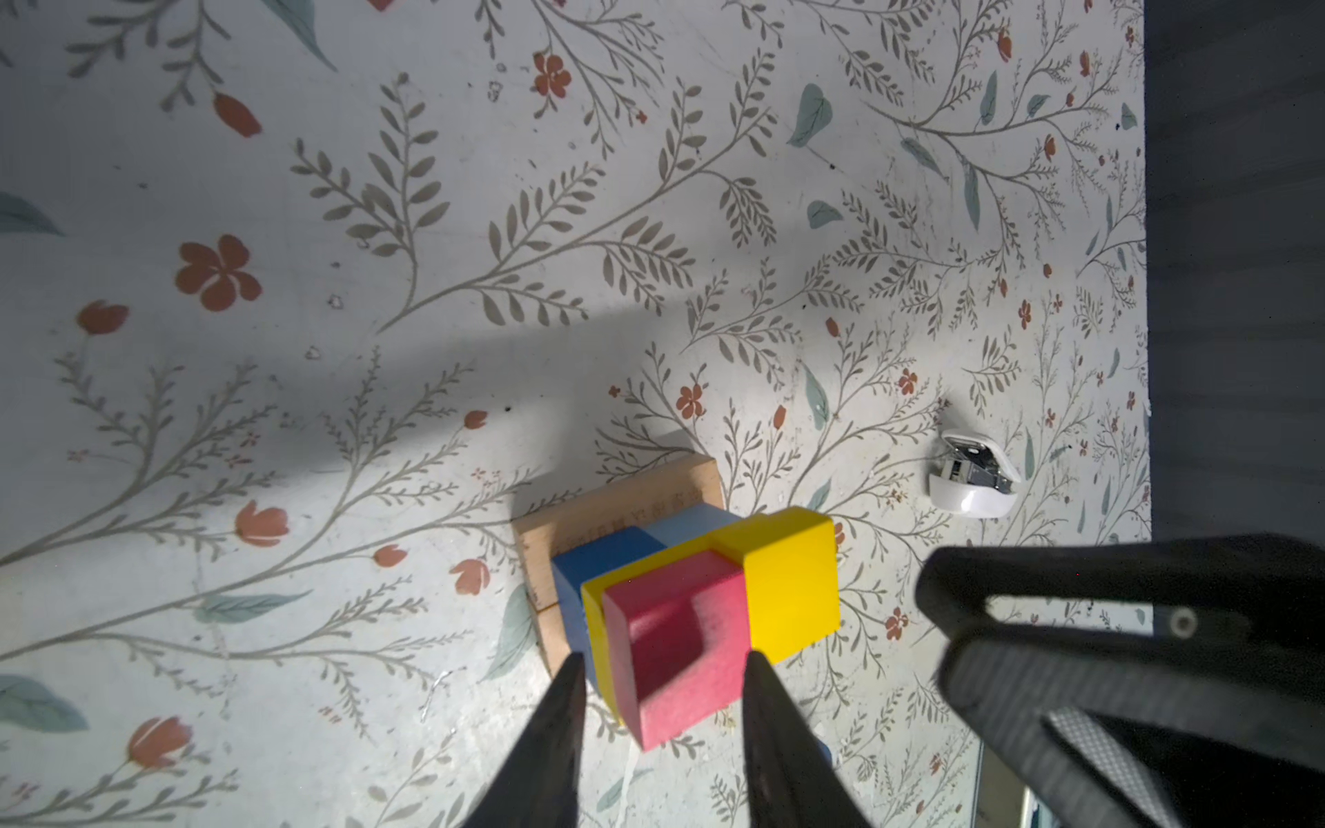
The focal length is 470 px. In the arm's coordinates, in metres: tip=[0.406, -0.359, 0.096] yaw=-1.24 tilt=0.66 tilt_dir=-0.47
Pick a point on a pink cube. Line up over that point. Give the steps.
Pink cube: pixel (680, 637)
Where the gripper would land: (652, 676)
Offset right in the image ≈ 0.006 m
Offset up in the image ≈ 0.006 m
Image right, in the arm's axes = (cos(yaw), sin(yaw)) = (cos(-1.24), sin(-1.24)) = (0.325, -0.946)
Image up, in the arm's axes = (-sin(yaw), cos(yaw)) = (0.946, 0.325)
Move = offset right × image right + offset up × image up = 0.006 × (0.325, -0.946) + 0.006 × (0.946, 0.325) = (0.008, -0.004) m
Target = tip + move = (0.406, -0.359) + (0.008, -0.004) = (0.414, -0.363) m
Distance to move = √(0.008² + (-0.004)²) = 0.009 m
Lined up to begin with (within 0.02 m)? 0.009 < 0.02, so yes
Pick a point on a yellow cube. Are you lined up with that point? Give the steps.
Yellow cube: pixel (789, 579)
Where the gripper would land: (652, 676)
Offset right in the image ≈ 0.038 m
Offset up in the image ≈ 0.012 m
Image right, in the arm's axes = (cos(yaw), sin(yaw)) = (cos(-1.24), sin(-1.24)) = (0.325, -0.946)
Image up, in the arm's axes = (-sin(yaw), cos(yaw)) = (0.946, 0.325)
Move = offset right × image right + offset up × image up = 0.038 × (0.325, -0.946) + 0.012 × (0.946, 0.325) = (0.024, -0.032) m
Target = tip + move = (0.406, -0.359) + (0.024, -0.032) = (0.430, -0.391) m
Distance to move = √(0.024² + (-0.032)²) = 0.040 m
Lined up (within 0.02 m)? 0.040 ≥ 0.02, so no
